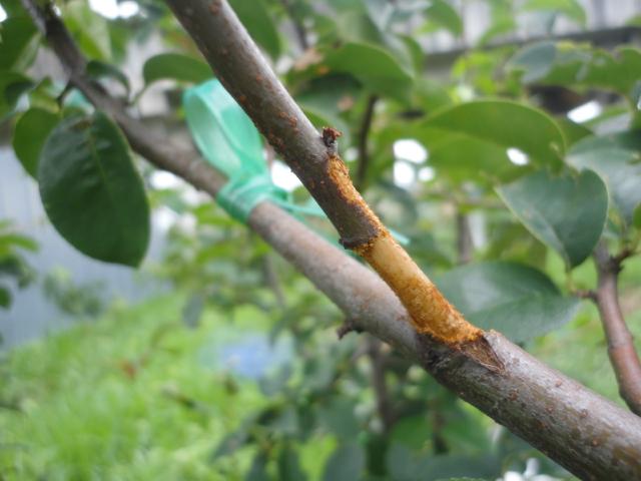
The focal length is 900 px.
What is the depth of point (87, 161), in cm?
35.9
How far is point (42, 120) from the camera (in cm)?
37.3
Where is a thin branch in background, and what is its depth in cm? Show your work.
Location: (618, 329)
Opposite edges: (600, 243), (636, 413)
Size in pixels = √((636 − 600)² + (413 − 243)²) = 174 px
Actual size ≈ 6.0 cm
Depth = focal length × actual size / size in pixels = 900 × 6.0 / 174 = 31.0 cm
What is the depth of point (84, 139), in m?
0.36
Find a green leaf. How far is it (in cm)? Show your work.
Location: (94, 190)
Opposite edges: (66, 120), (128, 265)
Size in pixels = √((128 − 66)² + (265 − 120)²) = 158 px
Actual size ≈ 6.3 cm
Depth = focal length × actual size / size in pixels = 900 × 6.3 / 158 = 35.9 cm
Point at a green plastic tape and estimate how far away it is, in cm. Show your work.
Location: (236, 153)
Opposite edges: (188, 89), (401, 242)
Size in pixels = √((401 − 188)² + (242 − 89)²) = 262 px
Actual size ≈ 11.1 cm
Depth = focal length × actual size / size in pixels = 900 × 11.1 / 262 = 38.1 cm
